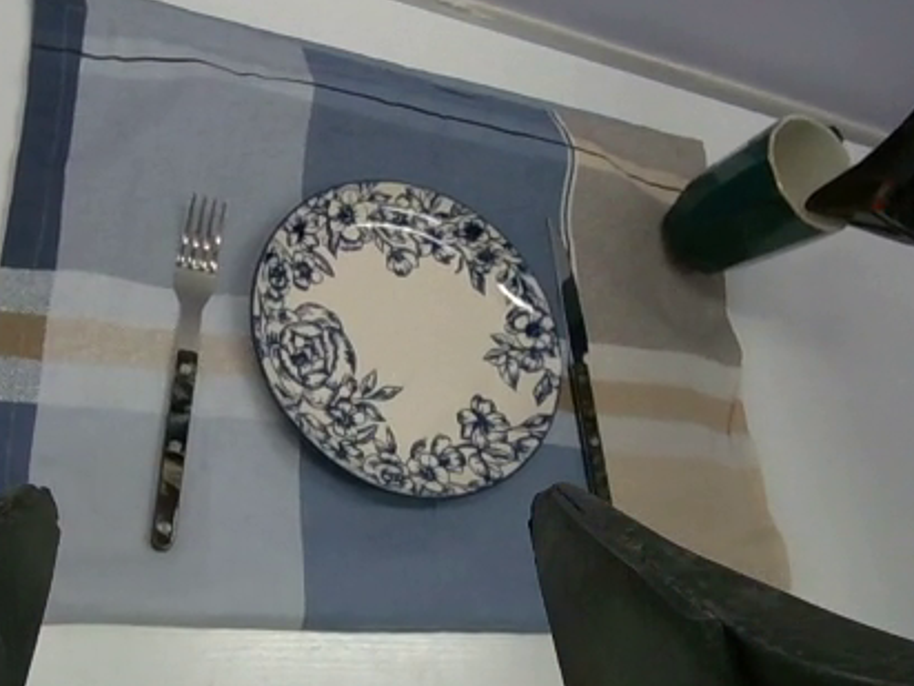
(1) how far to the plate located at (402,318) from the fingertips
I need it in centimeters. Use a full sentence.
Solution: The plate lies roughly 42.3 centimeters from the fingertips.
(2) How far must the end effector move forward until its tips are level with the fork handle located at (185,360) in centimeters? Use a full sentence.
Solution: In the gripper's forward direction, the gap from the tips to the fork handle located at (185,360) measures 25.5 centimeters.
(3) Is the fork handle located at (185,360) positioned to the left or right of the gripper in this frame? Use a full sentence.
Solution: The side of the gripper that the fork handle located at (185,360) is on is the left.
